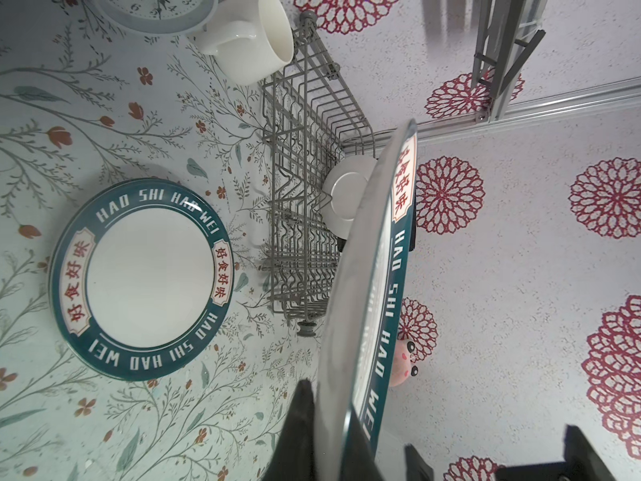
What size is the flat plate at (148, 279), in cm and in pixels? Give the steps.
Actual size ≈ 16.7 cm
Edge pixels: (137, 179), (145, 379)
Size in pixels = √((145 - 137)² + (379 - 179)²) = 200 px
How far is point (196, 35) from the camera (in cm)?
31.5
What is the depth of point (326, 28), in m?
0.450
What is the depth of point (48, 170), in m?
0.202
